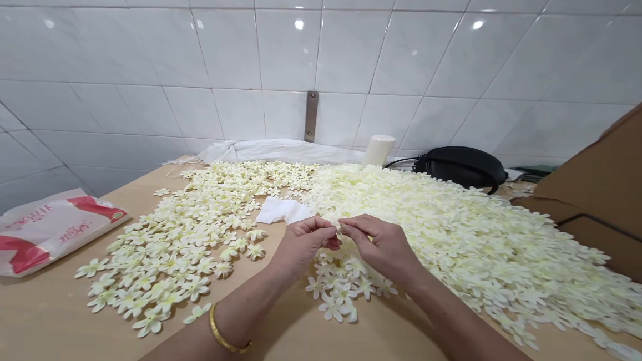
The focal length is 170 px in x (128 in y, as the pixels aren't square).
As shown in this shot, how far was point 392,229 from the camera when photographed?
21.6 centimetres

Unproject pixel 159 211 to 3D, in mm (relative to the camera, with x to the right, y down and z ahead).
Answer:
(-336, 84, 329)

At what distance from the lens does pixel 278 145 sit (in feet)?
1.796

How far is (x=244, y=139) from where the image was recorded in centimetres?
58.0

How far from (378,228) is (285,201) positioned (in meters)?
0.236

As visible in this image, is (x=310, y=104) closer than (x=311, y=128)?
Yes

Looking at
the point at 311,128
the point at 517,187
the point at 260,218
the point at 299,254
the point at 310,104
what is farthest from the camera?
the point at 517,187

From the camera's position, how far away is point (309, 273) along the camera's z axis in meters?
0.278

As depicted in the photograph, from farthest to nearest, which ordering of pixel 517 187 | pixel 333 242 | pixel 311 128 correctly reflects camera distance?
1. pixel 517 187
2. pixel 311 128
3. pixel 333 242

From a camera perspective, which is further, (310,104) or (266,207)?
(310,104)

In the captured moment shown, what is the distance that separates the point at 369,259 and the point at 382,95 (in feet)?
1.750

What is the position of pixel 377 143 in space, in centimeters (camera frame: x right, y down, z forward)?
(15.0, -13.3, 48.8)

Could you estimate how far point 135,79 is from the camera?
440 mm

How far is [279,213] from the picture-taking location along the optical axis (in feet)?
1.236

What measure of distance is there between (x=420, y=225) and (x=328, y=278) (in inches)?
8.31

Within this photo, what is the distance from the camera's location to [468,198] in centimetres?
43.6

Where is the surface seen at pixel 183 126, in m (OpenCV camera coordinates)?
(-0.476, -0.248, 0.549)

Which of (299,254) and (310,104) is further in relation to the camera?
(310,104)

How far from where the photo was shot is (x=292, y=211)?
38.2cm

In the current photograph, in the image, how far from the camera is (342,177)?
1.582 feet

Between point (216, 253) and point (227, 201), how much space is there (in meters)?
0.124

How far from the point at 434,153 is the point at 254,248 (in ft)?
1.924

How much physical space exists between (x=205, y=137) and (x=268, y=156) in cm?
25.9
